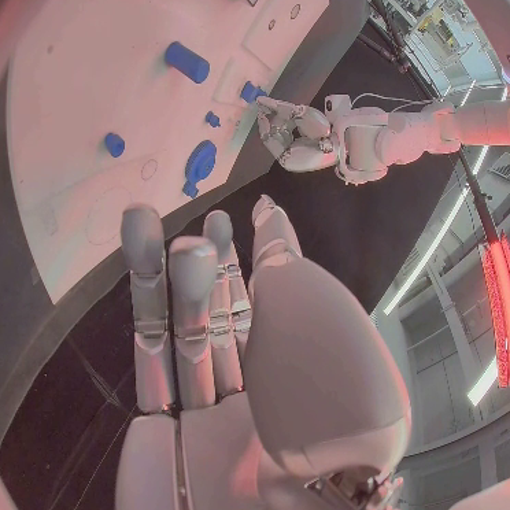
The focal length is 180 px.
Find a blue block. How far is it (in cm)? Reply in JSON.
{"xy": [200, 162], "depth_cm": 24.2}
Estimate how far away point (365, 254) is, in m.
1.116
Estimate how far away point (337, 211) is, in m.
1.024
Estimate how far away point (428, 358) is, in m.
1.978
